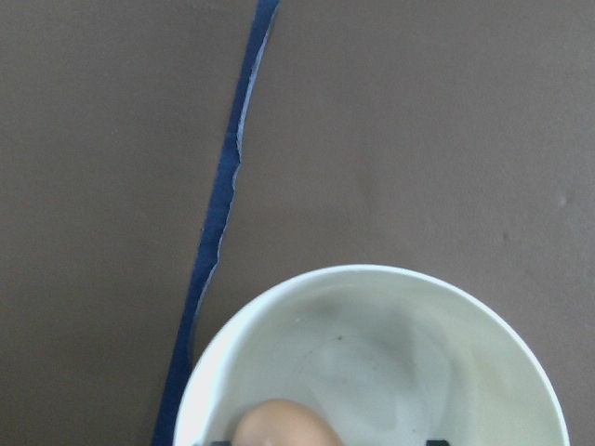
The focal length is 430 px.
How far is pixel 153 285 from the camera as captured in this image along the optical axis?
0.191 m

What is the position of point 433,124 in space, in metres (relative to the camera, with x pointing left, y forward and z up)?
(-0.059, 0.187, 0.044)

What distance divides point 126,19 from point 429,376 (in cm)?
20.8

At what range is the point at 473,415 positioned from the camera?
0.168m

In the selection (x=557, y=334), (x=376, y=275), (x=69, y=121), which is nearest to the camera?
(x=376, y=275)

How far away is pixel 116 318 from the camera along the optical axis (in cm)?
19.1

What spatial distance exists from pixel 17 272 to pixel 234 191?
106 millimetres

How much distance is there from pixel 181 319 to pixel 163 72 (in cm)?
11.2

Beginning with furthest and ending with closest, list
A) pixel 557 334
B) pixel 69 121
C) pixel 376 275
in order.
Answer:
pixel 69 121 → pixel 557 334 → pixel 376 275

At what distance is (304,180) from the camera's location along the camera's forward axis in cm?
18.9

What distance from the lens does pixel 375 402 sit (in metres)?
0.178

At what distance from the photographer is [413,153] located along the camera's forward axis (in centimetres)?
18.7

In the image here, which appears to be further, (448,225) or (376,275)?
(448,225)

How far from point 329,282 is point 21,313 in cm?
14.1

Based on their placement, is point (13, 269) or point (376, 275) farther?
point (13, 269)

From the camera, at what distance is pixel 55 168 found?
0.649ft

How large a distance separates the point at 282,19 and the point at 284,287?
4.92 inches

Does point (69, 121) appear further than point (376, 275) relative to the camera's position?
Yes

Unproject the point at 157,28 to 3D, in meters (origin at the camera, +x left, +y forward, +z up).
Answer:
(0.065, 0.199, 0.091)

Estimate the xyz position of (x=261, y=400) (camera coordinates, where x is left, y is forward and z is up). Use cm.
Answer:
(1.5, 17.9, -7.2)

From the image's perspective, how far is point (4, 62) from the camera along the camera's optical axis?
8.01 inches

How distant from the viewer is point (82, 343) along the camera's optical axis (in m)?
0.191

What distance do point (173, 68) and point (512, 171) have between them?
0.156 metres
